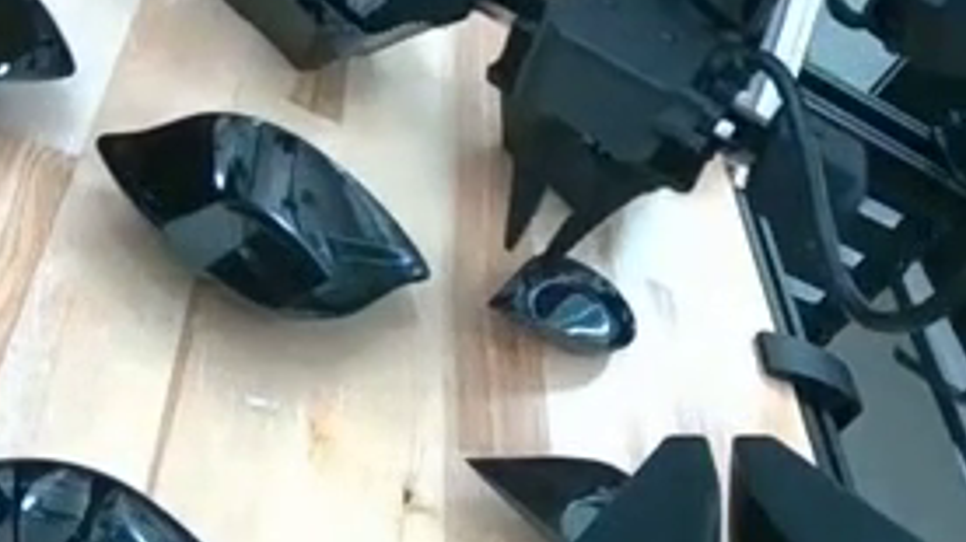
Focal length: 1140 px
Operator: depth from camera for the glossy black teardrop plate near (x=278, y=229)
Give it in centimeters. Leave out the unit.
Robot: 36.4
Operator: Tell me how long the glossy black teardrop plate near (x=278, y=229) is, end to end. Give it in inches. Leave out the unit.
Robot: 3.4
